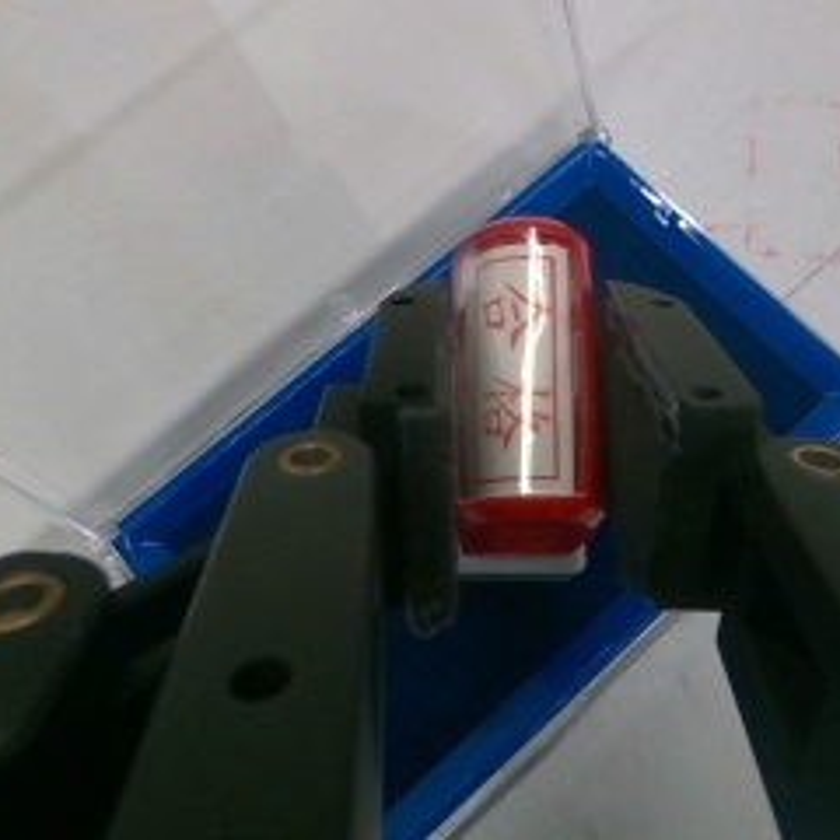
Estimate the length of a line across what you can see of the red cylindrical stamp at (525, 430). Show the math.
Actual size ≈ 5.3 cm
Endpoints: (525, 218), (525, 572)
Apparent size = 572 − 218 = 354 px
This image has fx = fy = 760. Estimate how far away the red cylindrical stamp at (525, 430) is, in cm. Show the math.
Distance = focal length × actual size ÷ apparent size = 760 × 5.3 ÷ 354 = 11.4 cm
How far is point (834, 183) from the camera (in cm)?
17.8
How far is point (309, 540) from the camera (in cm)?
6.8
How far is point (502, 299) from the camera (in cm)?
10.7
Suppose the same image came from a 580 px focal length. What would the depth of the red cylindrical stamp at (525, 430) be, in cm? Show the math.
Distance = focal length × actual size ÷ apparent size = 580 × 5.3 ÷ 354 = 8.7 cm
